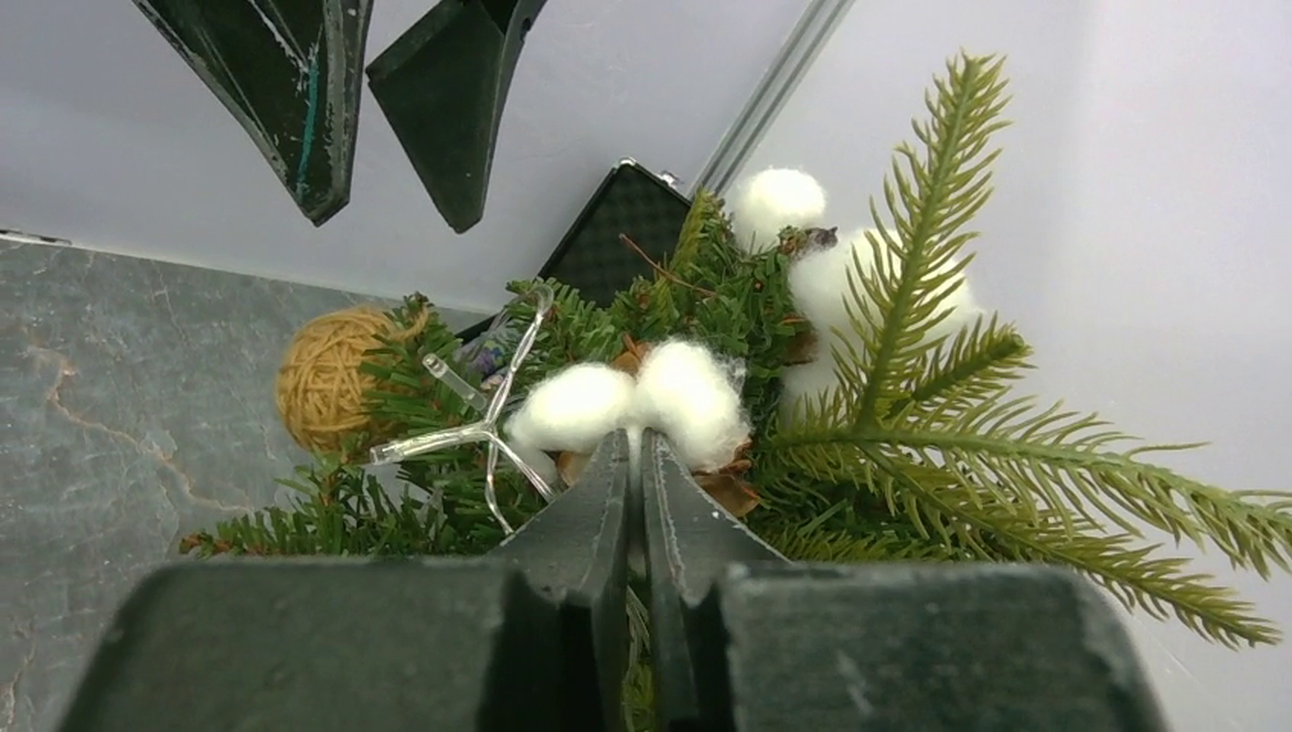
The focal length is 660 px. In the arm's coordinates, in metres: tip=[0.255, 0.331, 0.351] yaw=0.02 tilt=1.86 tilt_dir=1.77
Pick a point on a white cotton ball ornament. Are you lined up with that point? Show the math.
White cotton ball ornament: at (687, 395)
Spot straight below the gripper: (637, 444)
Offset right in the picture ≈ 0.003 m
Offset up in the picture ≈ 0.000 m
Picture right, in the arm's axes = (cos(yaw), sin(yaw)) = (cos(0.02), sin(0.02)) = (1.000, 0.020)
Picture up, in the arm's axes = (-sin(yaw), cos(yaw)) = (-0.020, 1.000)
Move = offset right × picture right + offset up × picture up = 0.003 × (1.000, 0.020) + 0.000 × (-0.020, 1.000) = (0.003, 0.000) m
New position = tip + move = (0.255, 0.331) + (0.003, 0.000) = (0.258, 0.331) m
Distance to move = √(0.003² + 0.000²) = 0.003 m
Lined up (within 0.02 m)? 0.003 < 0.02, so yes
